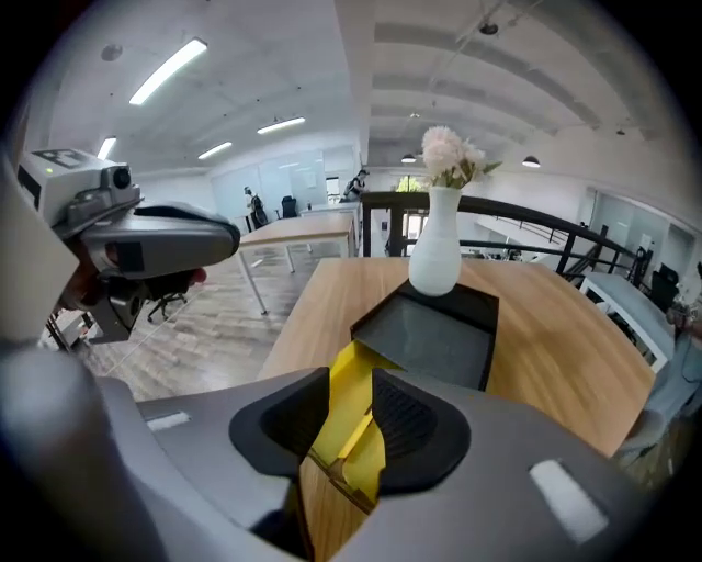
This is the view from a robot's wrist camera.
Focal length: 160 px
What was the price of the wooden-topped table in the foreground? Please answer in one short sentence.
The price of the table cannot be determined from the photo.

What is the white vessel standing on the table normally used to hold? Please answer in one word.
Flowers

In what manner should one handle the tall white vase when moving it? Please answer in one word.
Carefully

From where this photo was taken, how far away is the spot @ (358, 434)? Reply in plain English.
It's roughly 16.9cm from the lens.

